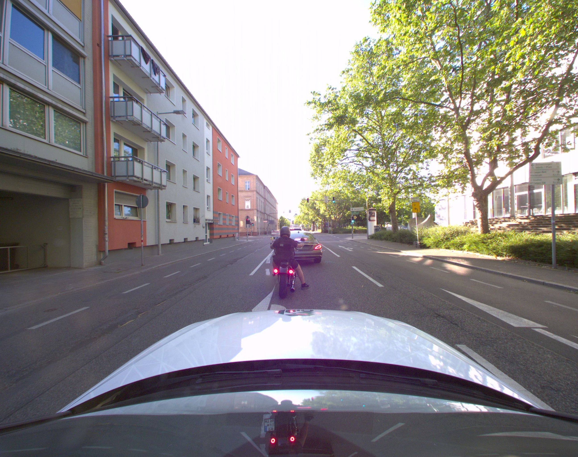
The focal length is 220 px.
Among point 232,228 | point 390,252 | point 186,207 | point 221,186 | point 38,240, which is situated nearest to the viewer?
point 38,240

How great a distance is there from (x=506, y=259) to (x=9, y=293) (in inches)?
652

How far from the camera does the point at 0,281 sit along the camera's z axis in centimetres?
656

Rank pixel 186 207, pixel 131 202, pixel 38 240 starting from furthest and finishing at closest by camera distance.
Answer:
pixel 186 207, pixel 131 202, pixel 38 240

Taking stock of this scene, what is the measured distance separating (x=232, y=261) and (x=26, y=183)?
25.5 feet

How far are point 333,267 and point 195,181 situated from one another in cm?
1582

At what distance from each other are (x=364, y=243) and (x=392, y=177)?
725 cm

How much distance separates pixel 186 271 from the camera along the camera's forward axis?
833 centimetres

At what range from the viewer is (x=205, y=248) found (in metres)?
17.6

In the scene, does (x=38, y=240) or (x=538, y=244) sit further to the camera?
(x=38, y=240)

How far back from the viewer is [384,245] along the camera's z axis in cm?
1797

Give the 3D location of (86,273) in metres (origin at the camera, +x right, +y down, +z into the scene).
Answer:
(-7.61, 1.70, 7.97)

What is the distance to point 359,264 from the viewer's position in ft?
29.8

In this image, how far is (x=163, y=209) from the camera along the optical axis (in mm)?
13929

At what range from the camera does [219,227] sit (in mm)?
24041

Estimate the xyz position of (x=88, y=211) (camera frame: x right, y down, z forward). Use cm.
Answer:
(-858, -65, 906)

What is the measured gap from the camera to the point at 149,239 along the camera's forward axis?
493 inches

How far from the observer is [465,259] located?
957cm

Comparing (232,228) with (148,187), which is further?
(232,228)

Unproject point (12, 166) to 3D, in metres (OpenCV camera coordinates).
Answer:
(-8.64, -1.86, 6.66)

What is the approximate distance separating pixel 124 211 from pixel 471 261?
54.2ft

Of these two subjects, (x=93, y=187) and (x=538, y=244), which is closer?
(x=538, y=244)

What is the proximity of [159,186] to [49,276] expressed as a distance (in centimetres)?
599
